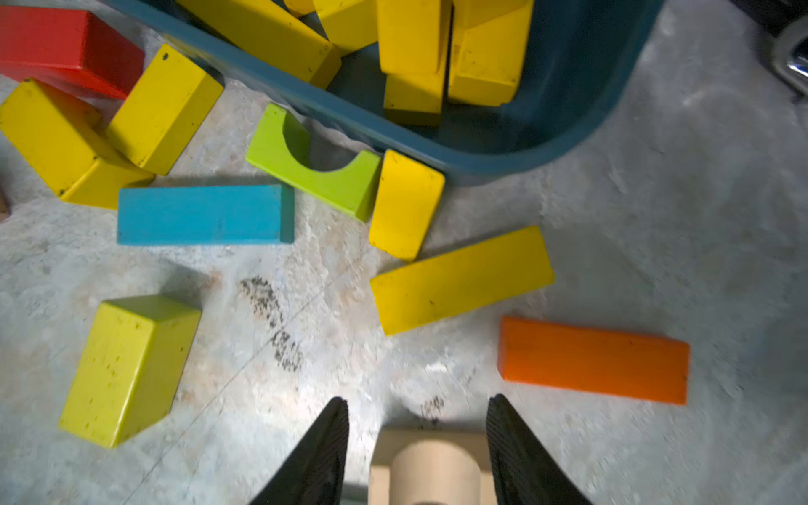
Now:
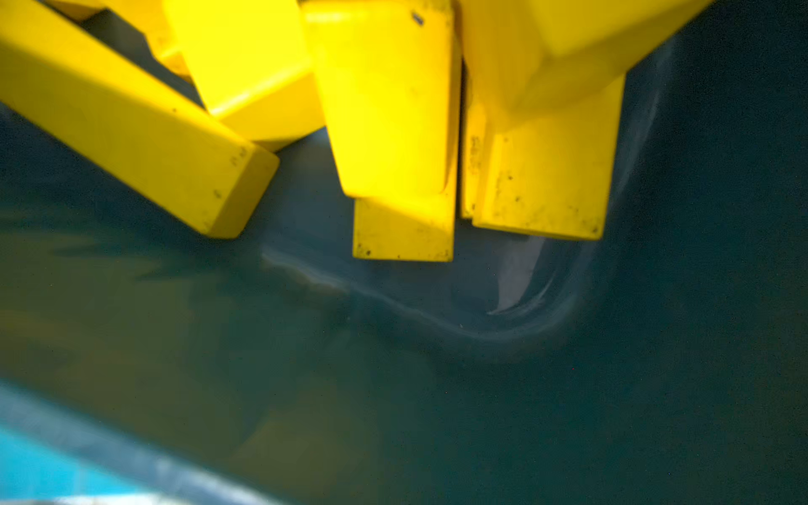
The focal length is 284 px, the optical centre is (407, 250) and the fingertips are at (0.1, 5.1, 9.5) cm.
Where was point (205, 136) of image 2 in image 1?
[306, 38]
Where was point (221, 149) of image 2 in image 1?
[314, 46]
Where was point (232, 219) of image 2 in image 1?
[319, 83]
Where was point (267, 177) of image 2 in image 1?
[336, 68]
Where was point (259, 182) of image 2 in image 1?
[332, 69]
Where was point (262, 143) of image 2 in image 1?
[336, 46]
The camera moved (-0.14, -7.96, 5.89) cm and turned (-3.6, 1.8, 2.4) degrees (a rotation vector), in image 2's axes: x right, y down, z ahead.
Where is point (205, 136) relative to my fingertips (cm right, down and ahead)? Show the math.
Same point in image 1: (306, 38)
Lens distortion: small, but non-square pixels can throw off triangulation
Estimated depth: about 8.0 cm
Right of the camera: about -5.7 cm
Down from the camera: about -3.0 cm
Offset = (right, down, depth) - fingertips = (-5.7, -3.0, 8.0) - (0.1, 5.1, 9.5) = (-5.8, -8.1, -1.5) cm
Between the fingers? no
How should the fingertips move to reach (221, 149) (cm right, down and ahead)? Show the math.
Same point in image 1: (314, 46)
Lens distortion: small, but non-square pixels can throw off triangulation
Estimated depth: about 8.0 cm
Right of the camera: about -5.3 cm
Down from the camera: about -2.7 cm
Offset = (right, down, depth) - fingertips = (-5.3, -2.7, 8.0) - (0.1, 5.1, 9.5) = (-5.4, -7.8, -1.5) cm
Between the fingers? no
